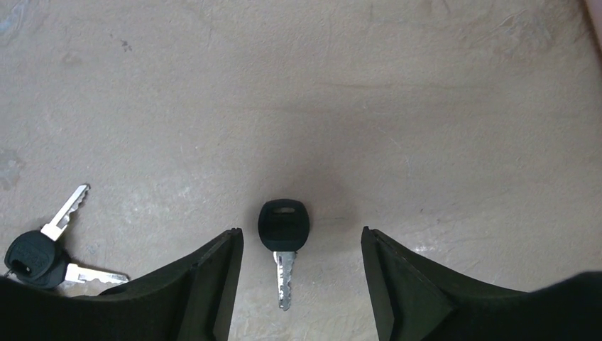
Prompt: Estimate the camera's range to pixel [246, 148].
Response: roughly 15.6 cm

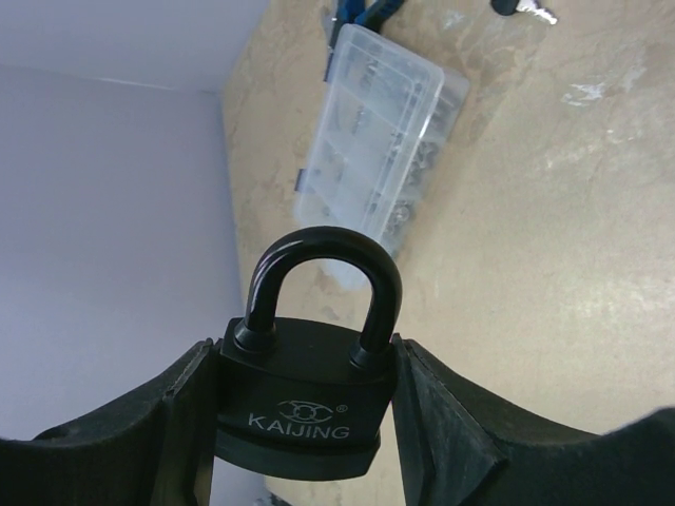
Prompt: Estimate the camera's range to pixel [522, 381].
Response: roughly 31.4 cm

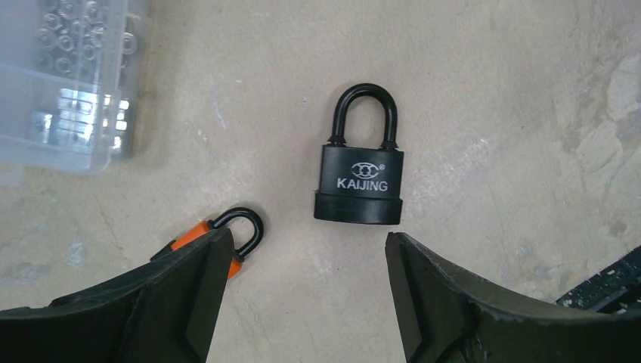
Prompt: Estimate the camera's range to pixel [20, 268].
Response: roughly 22.6 cm

